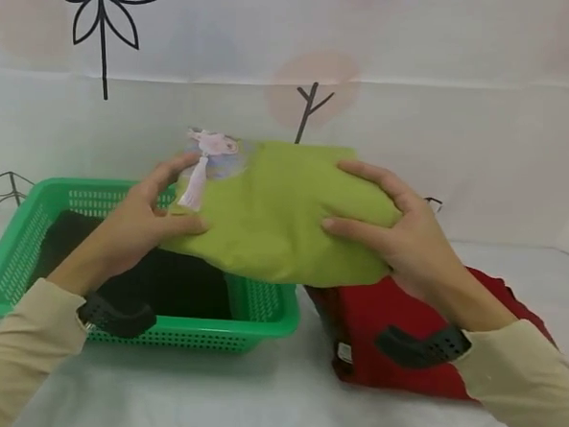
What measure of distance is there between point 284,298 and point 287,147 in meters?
0.18

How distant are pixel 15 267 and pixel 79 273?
21.6 centimetres

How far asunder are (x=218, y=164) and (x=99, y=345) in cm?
28.6

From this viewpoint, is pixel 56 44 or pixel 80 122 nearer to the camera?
pixel 56 44

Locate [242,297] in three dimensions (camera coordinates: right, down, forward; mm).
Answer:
(-57, 124, 624)

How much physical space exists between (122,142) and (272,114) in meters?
0.21

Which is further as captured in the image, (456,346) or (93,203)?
(93,203)

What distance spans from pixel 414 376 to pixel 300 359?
0.385ft

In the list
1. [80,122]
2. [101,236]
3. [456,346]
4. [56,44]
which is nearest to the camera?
[101,236]

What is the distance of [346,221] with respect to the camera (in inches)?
17.19

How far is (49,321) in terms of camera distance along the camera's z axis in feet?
1.08

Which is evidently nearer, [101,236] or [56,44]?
[101,236]

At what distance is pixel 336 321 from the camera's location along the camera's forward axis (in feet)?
1.95

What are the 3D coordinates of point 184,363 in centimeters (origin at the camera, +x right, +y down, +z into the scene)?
(-11.7, 19.5, 54.0)

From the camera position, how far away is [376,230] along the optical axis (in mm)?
424

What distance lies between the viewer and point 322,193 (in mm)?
458

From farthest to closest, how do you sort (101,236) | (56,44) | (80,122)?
(80,122) → (56,44) → (101,236)

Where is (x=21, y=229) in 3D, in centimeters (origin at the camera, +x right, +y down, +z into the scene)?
(-32.8, 2.8, 51.6)

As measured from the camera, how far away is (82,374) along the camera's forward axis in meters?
0.49

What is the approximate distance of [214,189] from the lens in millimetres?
452

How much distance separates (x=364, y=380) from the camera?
1.797 ft

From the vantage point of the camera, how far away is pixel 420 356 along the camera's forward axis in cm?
41.2

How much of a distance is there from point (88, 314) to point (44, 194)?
0.960 feet
